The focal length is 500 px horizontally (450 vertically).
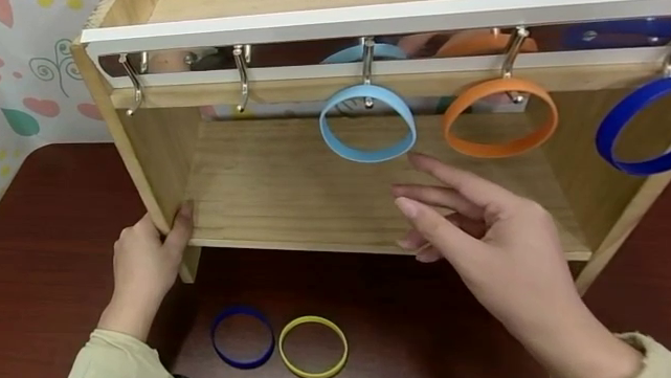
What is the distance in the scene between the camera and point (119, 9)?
35.3 cm

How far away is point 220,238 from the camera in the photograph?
508 mm

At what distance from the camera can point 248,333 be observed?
55.3 cm

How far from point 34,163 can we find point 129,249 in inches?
18.18

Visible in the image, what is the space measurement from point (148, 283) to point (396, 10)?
33.9 centimetres

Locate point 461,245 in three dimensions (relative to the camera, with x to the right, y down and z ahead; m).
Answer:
(0.075, 0.038, 0.359)

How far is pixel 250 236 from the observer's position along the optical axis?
509 millimetres

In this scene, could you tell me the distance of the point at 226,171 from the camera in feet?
1.87

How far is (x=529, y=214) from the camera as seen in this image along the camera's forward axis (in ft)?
1.16

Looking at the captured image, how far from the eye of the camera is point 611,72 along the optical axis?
1.119 ft

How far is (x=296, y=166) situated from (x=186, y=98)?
246 millimetres

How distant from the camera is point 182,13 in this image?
1.363 ft

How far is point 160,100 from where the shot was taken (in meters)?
0.35

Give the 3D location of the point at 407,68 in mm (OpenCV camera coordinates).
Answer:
(45, -87, 341)

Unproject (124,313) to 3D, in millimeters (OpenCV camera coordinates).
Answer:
(-187, 127, 434)
